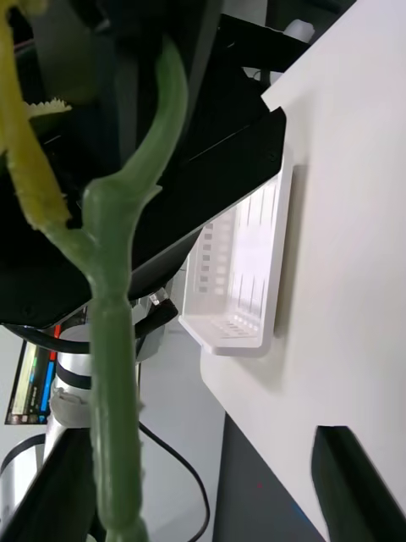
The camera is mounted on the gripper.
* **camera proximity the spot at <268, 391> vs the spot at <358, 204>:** spot at <358, 204>
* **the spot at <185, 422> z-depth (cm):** 250.5
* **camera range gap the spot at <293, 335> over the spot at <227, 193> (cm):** 42.4
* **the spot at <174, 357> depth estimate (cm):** 241.7
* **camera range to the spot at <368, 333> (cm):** 38.7
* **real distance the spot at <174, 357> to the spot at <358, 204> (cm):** 215.3
